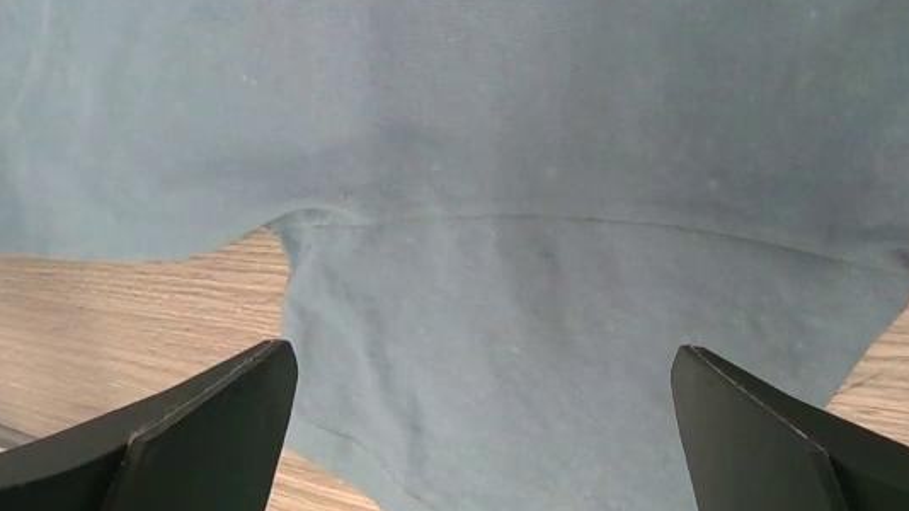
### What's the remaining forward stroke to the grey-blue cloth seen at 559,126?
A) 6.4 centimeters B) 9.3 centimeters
B

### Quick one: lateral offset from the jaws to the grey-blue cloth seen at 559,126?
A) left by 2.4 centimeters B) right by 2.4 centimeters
B

